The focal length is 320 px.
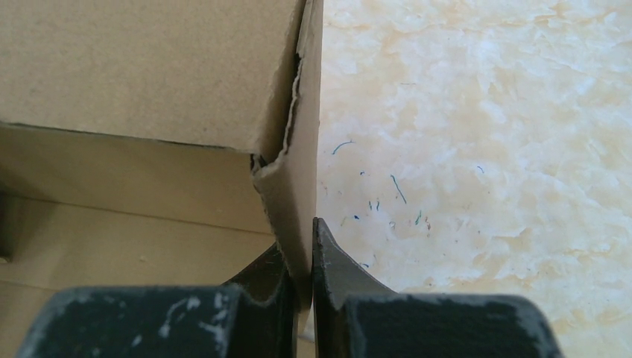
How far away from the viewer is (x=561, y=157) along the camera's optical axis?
247mm

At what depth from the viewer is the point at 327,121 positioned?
265 mm

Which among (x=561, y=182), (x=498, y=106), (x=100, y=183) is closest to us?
(x=100, y=183)

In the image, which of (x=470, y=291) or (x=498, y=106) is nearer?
(x=470, y=291)

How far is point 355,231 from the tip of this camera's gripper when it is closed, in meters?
0.086

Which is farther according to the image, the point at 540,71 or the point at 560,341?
the point at 540,71

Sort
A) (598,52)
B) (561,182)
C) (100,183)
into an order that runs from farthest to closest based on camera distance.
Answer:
(598,52) → (561,182) → (100,183)

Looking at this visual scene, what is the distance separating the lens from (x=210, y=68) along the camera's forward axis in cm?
7.4

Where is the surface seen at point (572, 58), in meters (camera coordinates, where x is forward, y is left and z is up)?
(0.287, -0.231, 0.111)

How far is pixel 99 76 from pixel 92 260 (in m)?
0.196

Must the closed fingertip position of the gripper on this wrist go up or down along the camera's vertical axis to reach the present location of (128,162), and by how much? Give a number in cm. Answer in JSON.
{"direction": "up", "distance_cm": 3.0}

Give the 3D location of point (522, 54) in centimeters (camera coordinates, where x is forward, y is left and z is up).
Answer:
(29.1, -18.8, 11.6)

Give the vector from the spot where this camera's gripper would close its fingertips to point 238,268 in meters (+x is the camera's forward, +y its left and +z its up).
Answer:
(0.069, 0.048, -0.038)

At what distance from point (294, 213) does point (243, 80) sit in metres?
0.032

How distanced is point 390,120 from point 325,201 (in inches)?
3.51

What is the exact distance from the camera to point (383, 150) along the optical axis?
0.254m

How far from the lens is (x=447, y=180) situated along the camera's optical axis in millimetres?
242

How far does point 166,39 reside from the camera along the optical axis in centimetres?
7.9

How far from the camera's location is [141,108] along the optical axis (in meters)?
0.070

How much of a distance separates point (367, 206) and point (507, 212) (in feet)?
0.331

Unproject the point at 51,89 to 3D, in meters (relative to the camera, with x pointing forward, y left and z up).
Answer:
(0.074, 0.062, 0.021)

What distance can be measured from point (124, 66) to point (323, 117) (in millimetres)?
199

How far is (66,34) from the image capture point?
8.1cm

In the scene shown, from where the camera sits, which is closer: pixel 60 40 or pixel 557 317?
pixel 60 40

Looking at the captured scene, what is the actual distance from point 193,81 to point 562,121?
297 millimetres

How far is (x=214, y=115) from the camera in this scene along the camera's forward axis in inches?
2.66

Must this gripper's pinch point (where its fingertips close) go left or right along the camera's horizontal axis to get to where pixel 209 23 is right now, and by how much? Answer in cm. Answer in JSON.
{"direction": "left", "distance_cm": 2.3}
